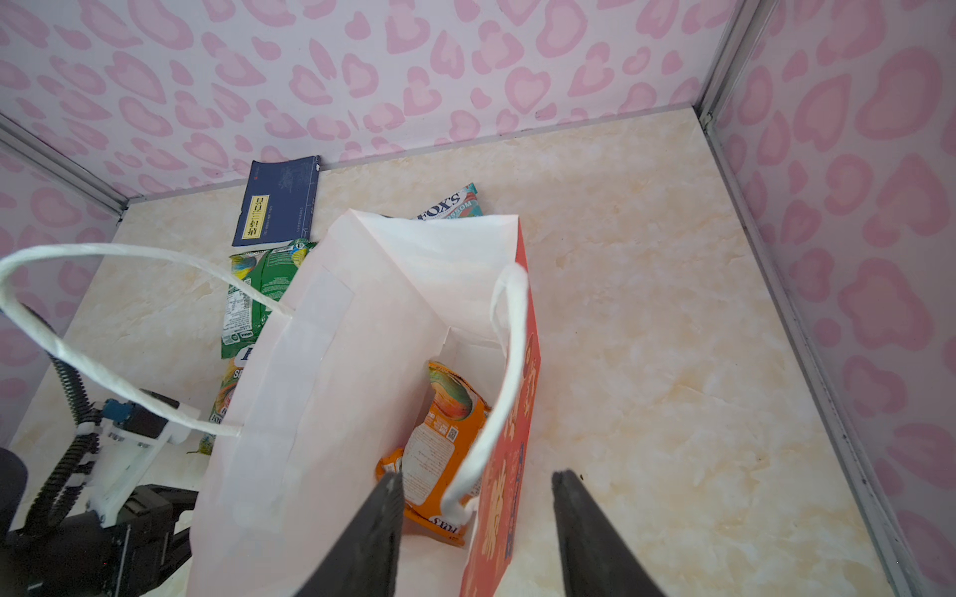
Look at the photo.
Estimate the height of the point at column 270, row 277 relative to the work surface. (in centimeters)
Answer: 3.1 centimetres.
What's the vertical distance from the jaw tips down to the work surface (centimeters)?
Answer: 31.7 centimetres.
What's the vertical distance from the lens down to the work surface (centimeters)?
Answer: 42.2 centimetres.
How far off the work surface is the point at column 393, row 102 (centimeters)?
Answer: 7.4 centimetres.
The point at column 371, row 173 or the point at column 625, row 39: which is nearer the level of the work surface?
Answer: The point at column 371, row 173.
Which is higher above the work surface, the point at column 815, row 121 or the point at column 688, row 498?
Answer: The point at column 815, row 121.
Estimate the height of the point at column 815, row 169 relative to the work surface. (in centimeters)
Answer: 5.7 centimetres.
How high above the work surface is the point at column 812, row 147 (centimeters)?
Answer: 6.8 centimetres.
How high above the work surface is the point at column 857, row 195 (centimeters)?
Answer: 7.9 centimetres.
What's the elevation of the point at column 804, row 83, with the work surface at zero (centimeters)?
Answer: 9.7 centimetres.
